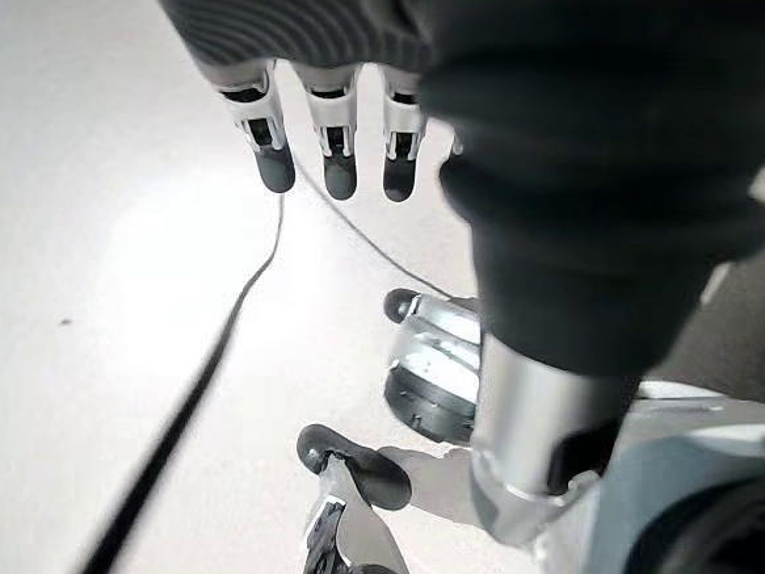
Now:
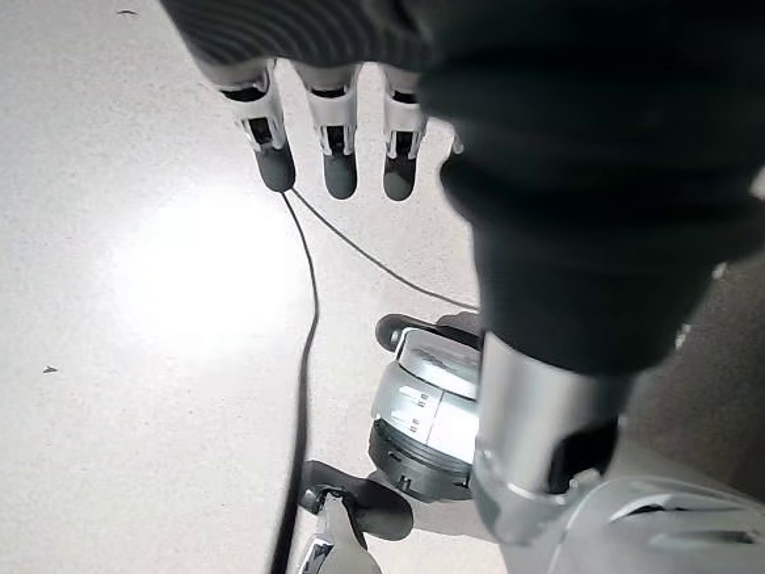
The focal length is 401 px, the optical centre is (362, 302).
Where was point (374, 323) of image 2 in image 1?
[380, 301]
